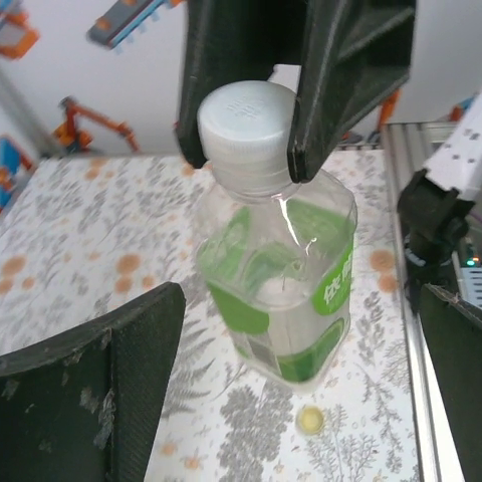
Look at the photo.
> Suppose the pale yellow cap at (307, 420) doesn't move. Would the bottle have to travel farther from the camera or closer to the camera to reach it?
farther
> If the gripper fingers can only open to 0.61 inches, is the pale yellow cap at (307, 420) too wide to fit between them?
Yep.
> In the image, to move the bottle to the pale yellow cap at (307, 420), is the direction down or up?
down
